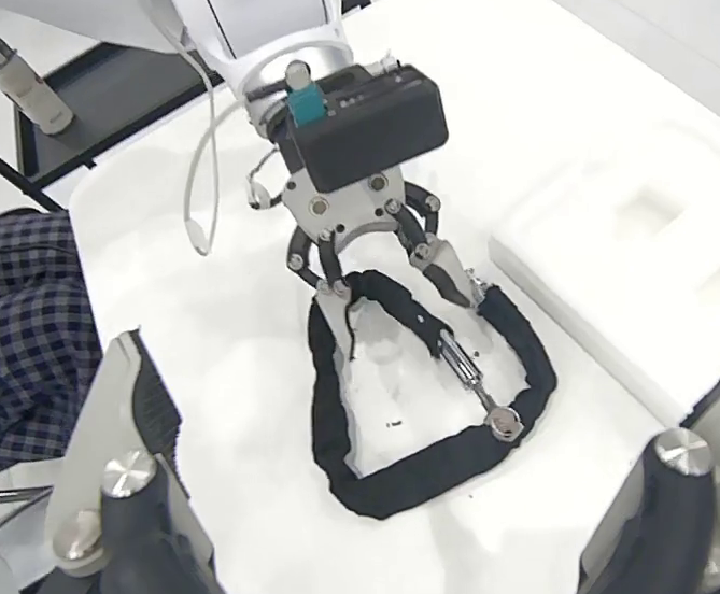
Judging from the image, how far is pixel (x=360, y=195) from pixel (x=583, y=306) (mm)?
A straight line from pixel (x=360, y=195) to pixel (x=583, y=306) would be 179 millimetres long.
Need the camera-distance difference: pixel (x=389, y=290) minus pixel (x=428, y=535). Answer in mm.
Depth-wise, pixel (x=389, y=290) exceeds pixel (x=428, y=535) by 78 millimetres.
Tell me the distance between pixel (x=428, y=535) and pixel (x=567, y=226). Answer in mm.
Straight-line distance, pixel (x=428, y=535) to pixel (x=567, y=226): 254 millimetres.
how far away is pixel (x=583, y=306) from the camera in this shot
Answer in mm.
The distance from the camera to pixel (x=583, y=306) is 356 millimetres.
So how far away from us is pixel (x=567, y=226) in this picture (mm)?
The camera sees pixel (x=567, y=226) at a depth of 391 millimetres.
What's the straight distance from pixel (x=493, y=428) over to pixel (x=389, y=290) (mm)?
distance from pixel (x=493, y=428) to pixel (x=389, y=290) is roughly 143 millimetres
